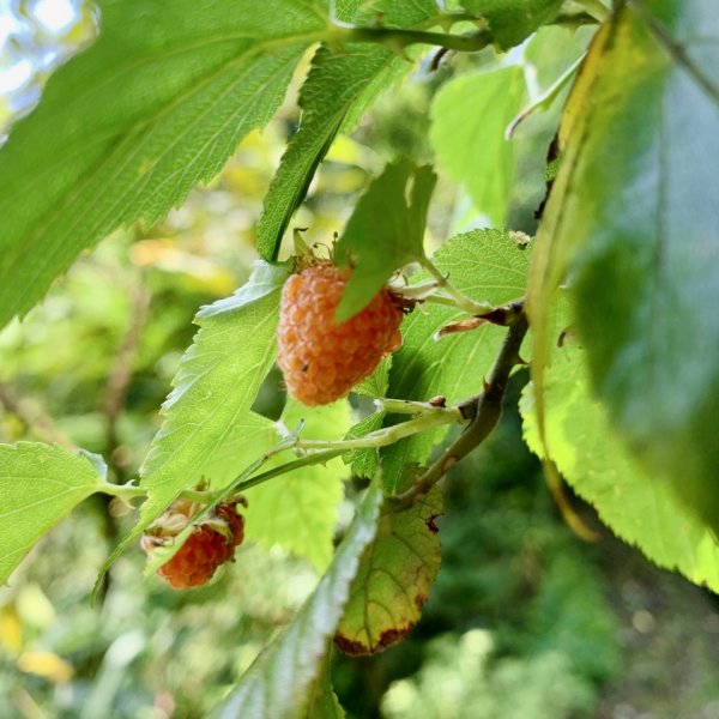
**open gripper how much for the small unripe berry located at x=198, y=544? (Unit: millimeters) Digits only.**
13

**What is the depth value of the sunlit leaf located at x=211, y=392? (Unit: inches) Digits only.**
7.2

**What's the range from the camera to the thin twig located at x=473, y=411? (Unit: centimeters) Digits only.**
17.8

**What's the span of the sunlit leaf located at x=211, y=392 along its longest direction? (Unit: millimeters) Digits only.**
49

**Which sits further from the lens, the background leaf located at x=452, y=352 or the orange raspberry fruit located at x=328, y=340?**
background leaf

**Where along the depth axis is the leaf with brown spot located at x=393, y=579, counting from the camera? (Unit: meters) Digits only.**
0.171

